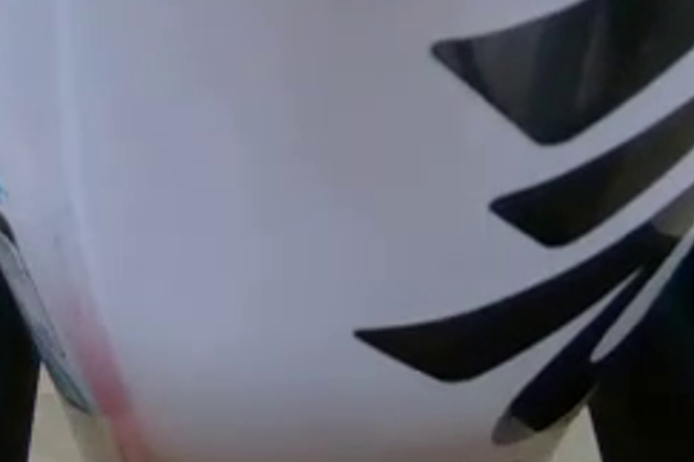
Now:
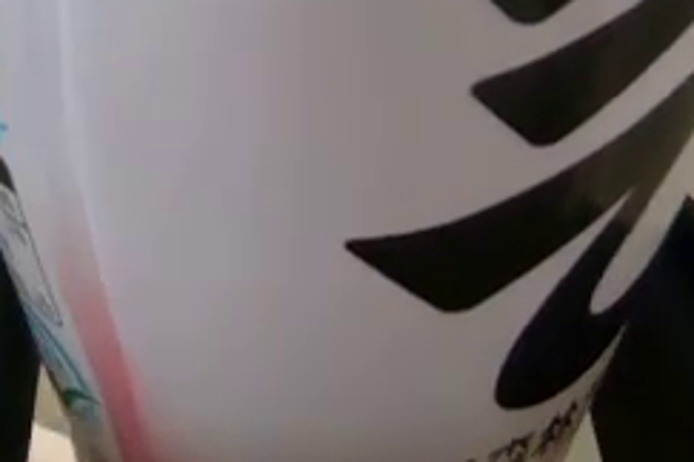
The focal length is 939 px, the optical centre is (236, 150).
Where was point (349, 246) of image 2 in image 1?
moved
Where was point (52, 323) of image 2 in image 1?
on the gripper
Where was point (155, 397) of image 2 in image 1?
moved
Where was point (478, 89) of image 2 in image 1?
moved
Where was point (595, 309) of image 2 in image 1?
on the gripper
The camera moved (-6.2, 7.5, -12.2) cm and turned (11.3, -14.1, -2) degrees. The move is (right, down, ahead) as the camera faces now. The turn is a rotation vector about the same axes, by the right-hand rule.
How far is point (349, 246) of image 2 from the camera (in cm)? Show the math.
Same point in image 1: it moved, so can't triangulate
Depth by eye ≈ 6.8 cm
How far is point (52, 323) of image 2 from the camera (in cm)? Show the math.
Same point in image 1: it moves with the camera, so can't triangulate
Depth by eye ≈ 7.9 cm
